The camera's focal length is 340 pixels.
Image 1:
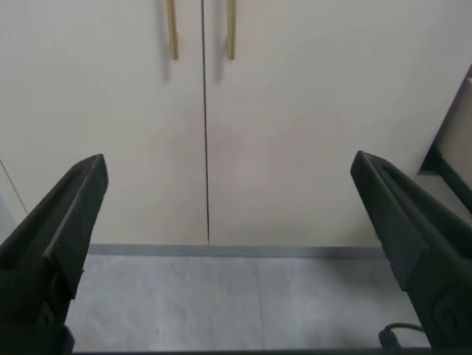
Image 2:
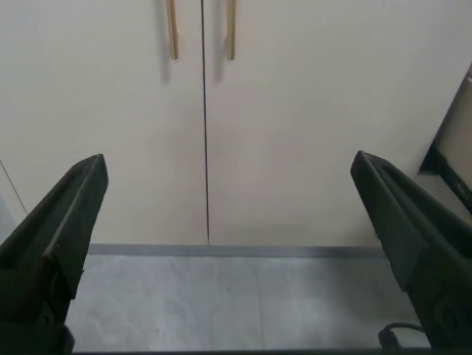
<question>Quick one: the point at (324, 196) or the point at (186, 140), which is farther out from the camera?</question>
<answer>the point at (324, 196)</answer>
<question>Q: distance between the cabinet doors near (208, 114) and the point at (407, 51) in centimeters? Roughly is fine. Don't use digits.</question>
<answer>thirty-one centimetres</answer>
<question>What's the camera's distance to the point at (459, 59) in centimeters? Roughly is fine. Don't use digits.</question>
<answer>fifty-two centimetres</answer>
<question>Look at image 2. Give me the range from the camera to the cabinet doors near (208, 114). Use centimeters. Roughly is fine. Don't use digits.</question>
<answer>fifty-six centimetres</answer>
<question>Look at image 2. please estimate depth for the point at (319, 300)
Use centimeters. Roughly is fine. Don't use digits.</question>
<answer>eighty-one centimetres</answer>
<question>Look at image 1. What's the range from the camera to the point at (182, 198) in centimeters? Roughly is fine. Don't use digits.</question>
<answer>sixty-eight centimetres</answer>
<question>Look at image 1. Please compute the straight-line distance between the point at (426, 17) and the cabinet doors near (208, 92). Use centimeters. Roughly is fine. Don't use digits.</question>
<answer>thirty-two centimetres</answer>
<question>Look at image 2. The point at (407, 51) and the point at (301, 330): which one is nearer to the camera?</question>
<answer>the point at (407, 51)</answer>
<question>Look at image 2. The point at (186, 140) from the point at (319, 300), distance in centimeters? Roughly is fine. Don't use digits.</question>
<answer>fifty centimetres</answer>
